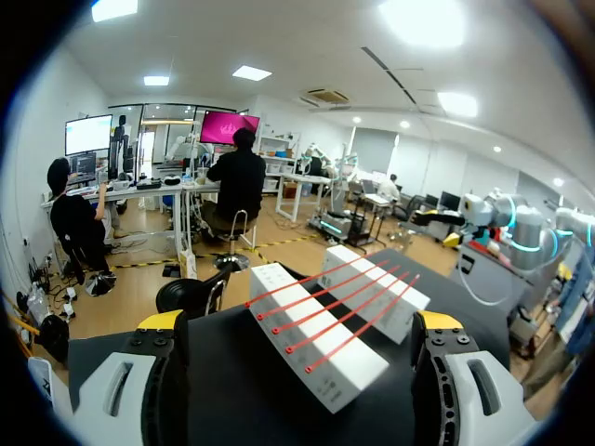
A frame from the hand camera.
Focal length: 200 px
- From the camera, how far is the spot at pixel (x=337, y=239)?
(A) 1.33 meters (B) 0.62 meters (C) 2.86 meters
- C
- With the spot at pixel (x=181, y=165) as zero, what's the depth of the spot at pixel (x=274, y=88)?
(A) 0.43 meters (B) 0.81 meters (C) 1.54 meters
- B
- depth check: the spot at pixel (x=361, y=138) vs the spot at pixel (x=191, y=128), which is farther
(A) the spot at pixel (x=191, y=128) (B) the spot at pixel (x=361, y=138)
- B
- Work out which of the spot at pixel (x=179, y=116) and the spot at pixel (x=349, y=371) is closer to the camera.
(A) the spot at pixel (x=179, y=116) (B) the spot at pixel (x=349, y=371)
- B
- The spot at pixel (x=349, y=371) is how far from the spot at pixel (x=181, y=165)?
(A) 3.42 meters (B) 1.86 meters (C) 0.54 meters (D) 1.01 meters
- A
